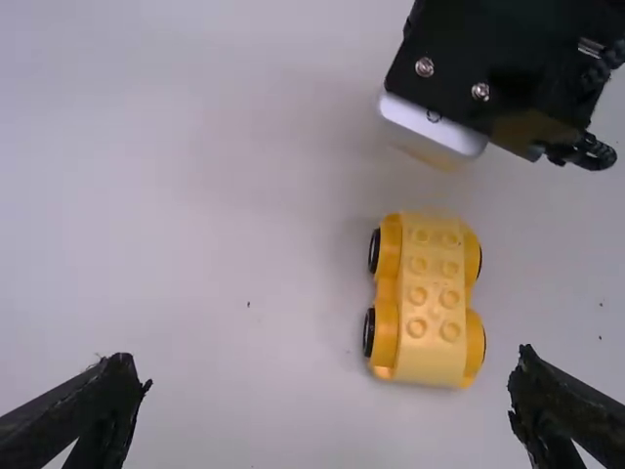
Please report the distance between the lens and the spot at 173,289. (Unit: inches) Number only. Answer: 9.1
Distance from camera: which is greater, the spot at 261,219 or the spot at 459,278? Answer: spot at 261,219
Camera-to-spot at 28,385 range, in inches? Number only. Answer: 8.2
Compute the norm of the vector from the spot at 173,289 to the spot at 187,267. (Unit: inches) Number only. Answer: 0.6
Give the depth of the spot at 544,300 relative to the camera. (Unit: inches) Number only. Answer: 9.1
